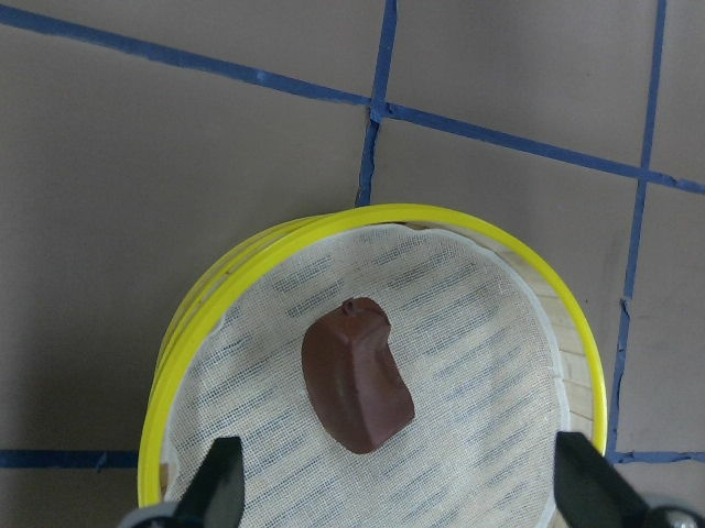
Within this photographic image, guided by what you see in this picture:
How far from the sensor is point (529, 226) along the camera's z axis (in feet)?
1.27

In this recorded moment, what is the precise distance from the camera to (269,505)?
0.24m

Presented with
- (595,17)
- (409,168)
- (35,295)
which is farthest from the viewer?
(595,17)

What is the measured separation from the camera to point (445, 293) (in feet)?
0.87

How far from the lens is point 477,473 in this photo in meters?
0.28

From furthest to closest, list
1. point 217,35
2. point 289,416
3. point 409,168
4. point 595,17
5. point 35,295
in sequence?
point 595,17 > point 409,168 > point 217,35 > point 35,295 > point 289,416

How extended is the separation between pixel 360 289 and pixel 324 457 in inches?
3.25

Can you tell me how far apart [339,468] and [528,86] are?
0.995 feet

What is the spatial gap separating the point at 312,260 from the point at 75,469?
0.620 feet

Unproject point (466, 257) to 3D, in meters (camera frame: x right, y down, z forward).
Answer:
(0.058, -0.004, 0.267)

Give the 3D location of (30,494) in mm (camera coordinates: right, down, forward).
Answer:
(-181, 127, 283)

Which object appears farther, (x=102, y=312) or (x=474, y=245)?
(x=102, y=312)

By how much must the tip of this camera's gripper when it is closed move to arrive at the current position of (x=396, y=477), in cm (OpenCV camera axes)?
(0.8, 5.0, 9.9)

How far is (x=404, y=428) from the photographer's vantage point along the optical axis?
0.26m

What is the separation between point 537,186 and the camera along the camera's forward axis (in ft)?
1.28

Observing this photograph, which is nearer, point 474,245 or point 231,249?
point 474,245

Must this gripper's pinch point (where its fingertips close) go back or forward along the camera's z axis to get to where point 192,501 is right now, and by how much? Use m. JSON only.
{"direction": "back", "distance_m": 0.047}

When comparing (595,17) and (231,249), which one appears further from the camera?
(595,17)

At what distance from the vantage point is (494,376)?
0.28 meters

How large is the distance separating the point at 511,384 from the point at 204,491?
204 mm

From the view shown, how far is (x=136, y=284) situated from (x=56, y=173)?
0.07m

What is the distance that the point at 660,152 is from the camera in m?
0.43

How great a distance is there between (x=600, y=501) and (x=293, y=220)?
0.794ft

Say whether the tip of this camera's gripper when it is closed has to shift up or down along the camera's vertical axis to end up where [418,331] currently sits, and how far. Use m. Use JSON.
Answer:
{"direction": "up", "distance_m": 0.024}

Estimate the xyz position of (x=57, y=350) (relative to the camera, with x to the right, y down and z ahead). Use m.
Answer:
(-0.167, 0.047, 0.286)

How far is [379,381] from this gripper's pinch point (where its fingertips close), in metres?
0.08

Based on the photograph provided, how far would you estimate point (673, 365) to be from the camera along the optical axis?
0.44 meters
